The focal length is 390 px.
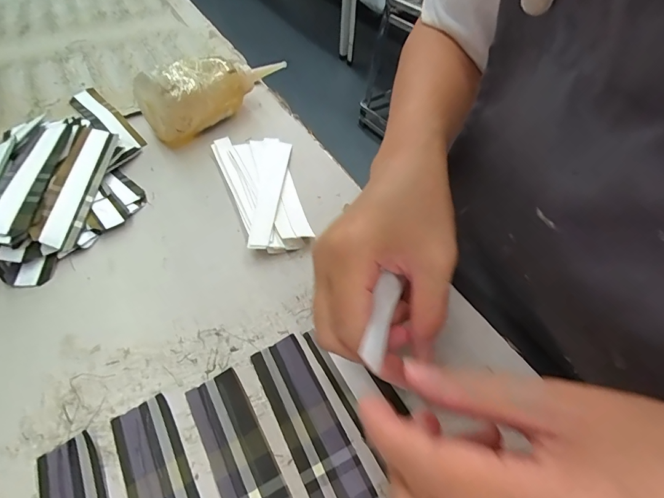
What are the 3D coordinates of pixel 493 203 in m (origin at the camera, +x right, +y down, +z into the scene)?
(0.091, -0.026, 0.226)

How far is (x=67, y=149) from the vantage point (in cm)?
34.3

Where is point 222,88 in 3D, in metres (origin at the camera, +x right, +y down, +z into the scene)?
(-0.107, -0.157, 0.384)

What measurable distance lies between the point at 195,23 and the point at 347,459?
0.627 m

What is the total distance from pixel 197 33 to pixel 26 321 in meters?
0.465

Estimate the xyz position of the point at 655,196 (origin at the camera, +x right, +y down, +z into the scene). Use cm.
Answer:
(12.4, -2.0, 15.4)

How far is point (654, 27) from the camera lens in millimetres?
138

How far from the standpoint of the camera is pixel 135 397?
9.22 inches

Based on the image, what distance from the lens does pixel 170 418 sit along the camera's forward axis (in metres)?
0.227

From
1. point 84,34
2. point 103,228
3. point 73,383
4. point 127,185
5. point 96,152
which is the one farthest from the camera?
point 84,34

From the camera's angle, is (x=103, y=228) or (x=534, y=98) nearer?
(x=534, y=98)

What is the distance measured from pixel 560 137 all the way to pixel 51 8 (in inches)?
29.38

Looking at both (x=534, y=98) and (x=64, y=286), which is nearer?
(x=534, y=98)

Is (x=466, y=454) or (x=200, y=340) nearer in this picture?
(x=466, y=454)

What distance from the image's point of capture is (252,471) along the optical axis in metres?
0.210

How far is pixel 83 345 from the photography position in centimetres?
25.5

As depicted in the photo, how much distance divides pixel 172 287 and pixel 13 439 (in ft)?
0.401

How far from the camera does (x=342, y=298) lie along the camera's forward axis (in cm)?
19.4

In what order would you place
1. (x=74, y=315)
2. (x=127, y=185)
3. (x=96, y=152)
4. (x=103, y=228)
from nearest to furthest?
(x=74, y=315)
(x=103, y=228)
(x=127, y=185)
(x=96, y=152)

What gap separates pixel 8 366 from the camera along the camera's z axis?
0.797ft

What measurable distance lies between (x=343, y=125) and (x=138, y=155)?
1.796m

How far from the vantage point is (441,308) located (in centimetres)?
20.5
